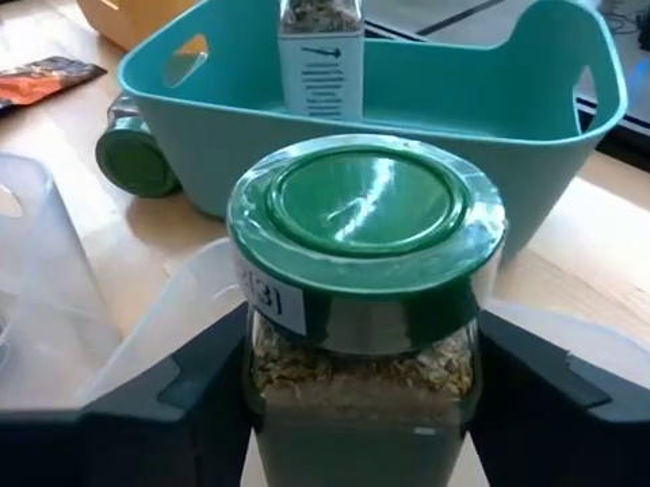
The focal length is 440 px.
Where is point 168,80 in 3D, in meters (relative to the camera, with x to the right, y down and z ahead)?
(-0.084, -0.087, 0.230)

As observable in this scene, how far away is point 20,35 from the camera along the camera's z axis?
0.450m

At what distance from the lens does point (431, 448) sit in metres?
0.079

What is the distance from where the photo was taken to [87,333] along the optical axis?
19.4 centimetres

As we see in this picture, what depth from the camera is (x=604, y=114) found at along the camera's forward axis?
0.166 m

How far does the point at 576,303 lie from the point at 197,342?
0.177 m

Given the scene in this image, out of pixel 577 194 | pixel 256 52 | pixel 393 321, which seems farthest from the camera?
pixel 256 52

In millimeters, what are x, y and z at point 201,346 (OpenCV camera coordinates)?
(-22, 18, 77)

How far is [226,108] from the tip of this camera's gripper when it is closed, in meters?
0.099

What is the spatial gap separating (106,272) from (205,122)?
10.0 cm

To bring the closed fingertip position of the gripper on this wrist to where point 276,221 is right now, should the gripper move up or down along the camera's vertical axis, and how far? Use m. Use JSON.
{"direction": "up", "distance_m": 0.021}

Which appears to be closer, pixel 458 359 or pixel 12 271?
pixel 458 359

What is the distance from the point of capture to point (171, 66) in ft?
0.769

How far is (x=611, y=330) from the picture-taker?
185mm

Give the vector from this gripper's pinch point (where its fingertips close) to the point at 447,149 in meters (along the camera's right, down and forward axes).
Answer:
(0.034, -0.050, 0.040)

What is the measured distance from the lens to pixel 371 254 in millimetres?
67

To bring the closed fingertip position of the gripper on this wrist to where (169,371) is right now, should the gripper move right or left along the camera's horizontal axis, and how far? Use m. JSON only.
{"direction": "left", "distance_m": 0.031}

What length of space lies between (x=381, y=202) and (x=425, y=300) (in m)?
0.021

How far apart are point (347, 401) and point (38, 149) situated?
31.7 centimetres

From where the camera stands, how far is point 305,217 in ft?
0.243

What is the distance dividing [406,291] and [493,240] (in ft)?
0.058

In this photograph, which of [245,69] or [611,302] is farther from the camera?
[245,69]

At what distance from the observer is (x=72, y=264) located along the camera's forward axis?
0.200 m

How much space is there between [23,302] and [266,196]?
0.182 m

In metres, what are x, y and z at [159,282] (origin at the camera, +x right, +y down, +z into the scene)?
(-0.082, 0.019, 0.214)

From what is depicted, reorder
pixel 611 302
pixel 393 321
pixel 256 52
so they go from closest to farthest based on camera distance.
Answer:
pixel 393 321, pixel 611 302, pixel 256 52

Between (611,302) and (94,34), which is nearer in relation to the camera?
(611,302)
